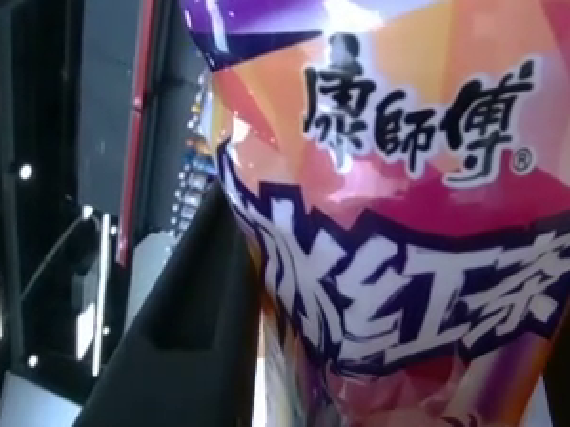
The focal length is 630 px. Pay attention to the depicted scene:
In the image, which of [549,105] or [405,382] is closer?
[549,105]

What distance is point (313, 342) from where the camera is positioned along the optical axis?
0.269ft

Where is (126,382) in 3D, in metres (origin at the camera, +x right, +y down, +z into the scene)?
(-0.019, 0.020, 0.077)

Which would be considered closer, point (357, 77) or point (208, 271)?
point (357, 77)

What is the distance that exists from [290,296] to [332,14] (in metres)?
0.037

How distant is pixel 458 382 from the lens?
8.3 centimetres

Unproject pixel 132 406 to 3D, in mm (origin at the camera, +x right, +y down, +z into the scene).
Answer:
(-17, 22, 74)

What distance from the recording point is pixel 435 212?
0.067 metres

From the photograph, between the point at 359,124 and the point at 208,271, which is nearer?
the point at 359,124

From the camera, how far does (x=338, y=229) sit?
0.230 ft

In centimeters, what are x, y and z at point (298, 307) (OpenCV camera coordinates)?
(0.2, 1.2, 8.1)

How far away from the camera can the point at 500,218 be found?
67 millimetres

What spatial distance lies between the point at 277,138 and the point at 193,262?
3.3 cm

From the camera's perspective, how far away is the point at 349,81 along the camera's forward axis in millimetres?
61

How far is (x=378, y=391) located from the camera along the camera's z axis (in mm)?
83

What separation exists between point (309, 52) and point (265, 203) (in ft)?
0.067

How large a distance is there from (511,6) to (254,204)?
3.7 centimetres

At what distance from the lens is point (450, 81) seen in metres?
0.059

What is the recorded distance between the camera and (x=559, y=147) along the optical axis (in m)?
0.064

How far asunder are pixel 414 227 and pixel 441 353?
0.021 m
